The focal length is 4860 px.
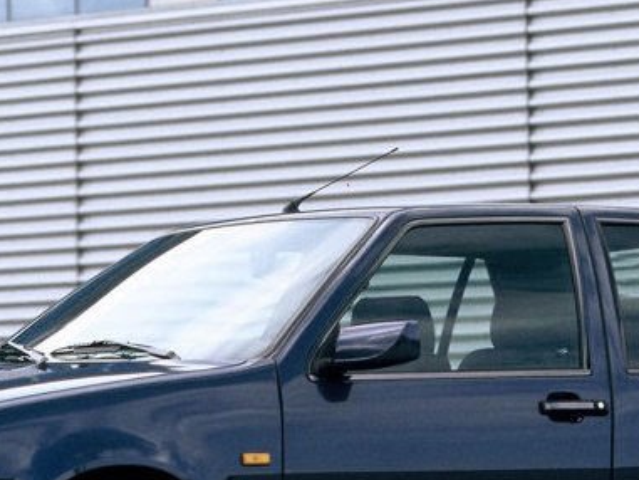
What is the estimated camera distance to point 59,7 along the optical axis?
35826mm

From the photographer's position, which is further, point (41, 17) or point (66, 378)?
point (41, 17)

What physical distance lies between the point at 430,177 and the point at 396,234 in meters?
19.3

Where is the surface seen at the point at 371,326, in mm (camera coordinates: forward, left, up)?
(13120, -140, -233)

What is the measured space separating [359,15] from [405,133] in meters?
0.87

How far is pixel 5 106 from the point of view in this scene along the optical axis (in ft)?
119

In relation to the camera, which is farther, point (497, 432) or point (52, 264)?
point (52, 264)

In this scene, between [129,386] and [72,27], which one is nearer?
[129,386]

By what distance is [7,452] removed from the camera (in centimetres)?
1241

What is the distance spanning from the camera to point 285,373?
43.0 ft

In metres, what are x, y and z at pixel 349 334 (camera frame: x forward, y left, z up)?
(13.13, -0.08, -0.26)

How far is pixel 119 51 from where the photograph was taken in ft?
116

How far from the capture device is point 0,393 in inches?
503

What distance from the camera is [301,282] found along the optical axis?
13.6 m

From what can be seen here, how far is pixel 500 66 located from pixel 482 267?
61.4 feet

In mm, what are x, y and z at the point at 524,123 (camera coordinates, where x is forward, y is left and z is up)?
(32569, -1371, 781)

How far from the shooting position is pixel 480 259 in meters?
14.0

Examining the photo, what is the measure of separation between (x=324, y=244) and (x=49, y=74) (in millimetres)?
22199

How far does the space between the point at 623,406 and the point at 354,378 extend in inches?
35.7

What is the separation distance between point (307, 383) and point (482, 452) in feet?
1.98

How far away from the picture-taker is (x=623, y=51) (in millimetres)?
31793
